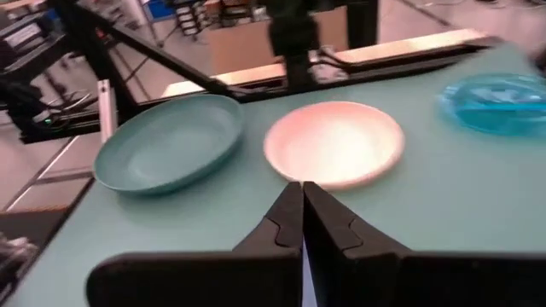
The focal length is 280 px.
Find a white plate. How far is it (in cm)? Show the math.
Position in the image: (334, 142)
Endpoints: (264, 145), (404, 145)
Apparent size = 404 − 264 = 140 px
True size ≈ 19.3 cm
Depth = focal length × true size / apparent size = 280 × 19.3 / 140 = 38.6 cm
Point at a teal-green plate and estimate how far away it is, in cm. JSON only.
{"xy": [166, 141], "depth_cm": 50.9}
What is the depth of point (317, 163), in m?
0.382
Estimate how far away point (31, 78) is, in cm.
60.5
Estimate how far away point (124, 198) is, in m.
0.410
